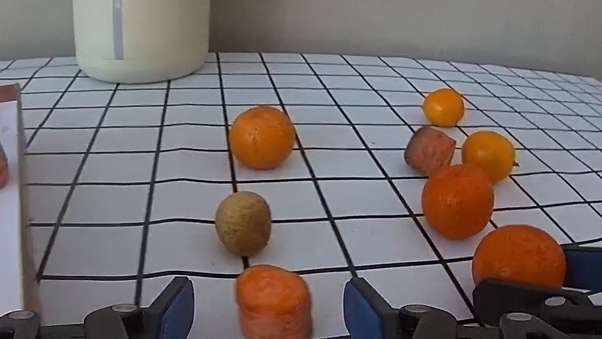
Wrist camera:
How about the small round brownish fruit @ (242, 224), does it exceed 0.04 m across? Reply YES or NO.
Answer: NO
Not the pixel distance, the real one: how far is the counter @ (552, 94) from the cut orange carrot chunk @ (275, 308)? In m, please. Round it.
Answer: Around 0.49 m.
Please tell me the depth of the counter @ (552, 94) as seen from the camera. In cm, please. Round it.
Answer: The counter @ (552, 94) sits about 48 cm away.
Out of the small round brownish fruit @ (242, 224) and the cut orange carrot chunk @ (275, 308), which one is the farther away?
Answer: It would be the small round brownish fruit.
